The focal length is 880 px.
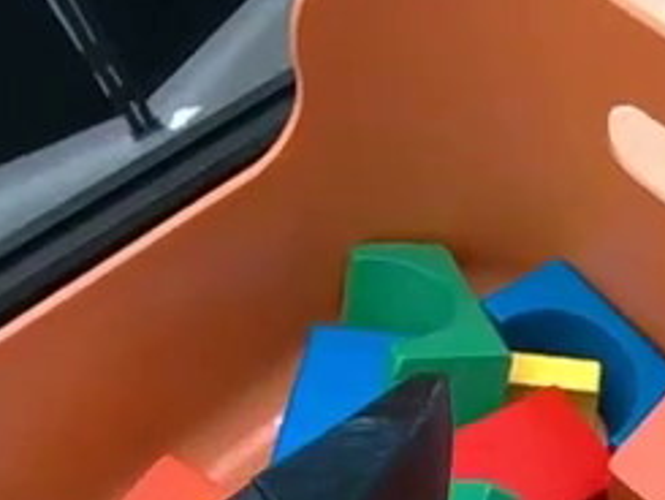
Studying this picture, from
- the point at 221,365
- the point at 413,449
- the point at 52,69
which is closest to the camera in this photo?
the point at 413,449

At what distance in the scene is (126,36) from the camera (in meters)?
1.460

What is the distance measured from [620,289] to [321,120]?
3.46 inches

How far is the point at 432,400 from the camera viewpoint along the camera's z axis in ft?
0.321

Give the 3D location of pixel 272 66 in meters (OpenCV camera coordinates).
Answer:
(-0.090, -0.307, 1.550)

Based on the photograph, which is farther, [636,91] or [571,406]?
[571,406]

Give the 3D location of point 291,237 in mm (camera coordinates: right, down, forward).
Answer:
(-9, -3, 242)

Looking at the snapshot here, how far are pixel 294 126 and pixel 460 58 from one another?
4.4 centimetres

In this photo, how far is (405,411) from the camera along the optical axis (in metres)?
0.094

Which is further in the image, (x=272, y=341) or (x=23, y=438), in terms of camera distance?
(x=272, y=341)

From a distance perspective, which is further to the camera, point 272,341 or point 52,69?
point 52,69

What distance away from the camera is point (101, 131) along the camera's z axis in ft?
5.108

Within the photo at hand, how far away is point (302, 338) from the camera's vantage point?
26.4 centimetres

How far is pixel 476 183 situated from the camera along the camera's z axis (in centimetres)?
23.8

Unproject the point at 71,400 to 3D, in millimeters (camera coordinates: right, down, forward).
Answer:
(-61, 37, 234)

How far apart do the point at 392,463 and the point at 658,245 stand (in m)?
0.139

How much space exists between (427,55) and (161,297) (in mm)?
88

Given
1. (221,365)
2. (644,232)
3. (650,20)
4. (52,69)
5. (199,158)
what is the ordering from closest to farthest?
(650,20) < (644,232) < (221,365) < (199,158) < (52,69)

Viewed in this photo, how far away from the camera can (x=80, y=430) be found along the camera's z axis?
241 mm

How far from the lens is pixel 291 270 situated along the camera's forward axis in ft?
0.815

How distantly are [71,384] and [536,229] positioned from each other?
0.403 feet

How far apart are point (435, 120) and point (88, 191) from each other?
0.447ft

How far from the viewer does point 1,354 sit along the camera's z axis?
21.7 cm
